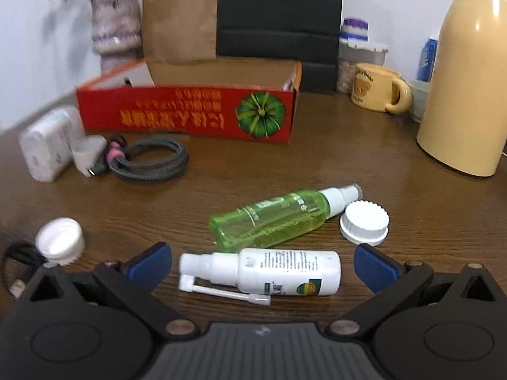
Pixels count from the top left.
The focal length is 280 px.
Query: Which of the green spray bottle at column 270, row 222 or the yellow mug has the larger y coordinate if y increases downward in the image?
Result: the green spray bottle
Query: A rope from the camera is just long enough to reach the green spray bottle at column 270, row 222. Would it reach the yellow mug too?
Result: no
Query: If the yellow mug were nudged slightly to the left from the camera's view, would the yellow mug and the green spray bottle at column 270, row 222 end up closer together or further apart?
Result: closer together
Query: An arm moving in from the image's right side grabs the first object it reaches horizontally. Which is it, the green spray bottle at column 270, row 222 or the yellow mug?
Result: the yellow mug
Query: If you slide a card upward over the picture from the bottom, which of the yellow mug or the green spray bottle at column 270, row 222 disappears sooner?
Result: the green spray bottle
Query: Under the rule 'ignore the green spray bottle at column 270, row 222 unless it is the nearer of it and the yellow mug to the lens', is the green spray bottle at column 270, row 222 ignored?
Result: no
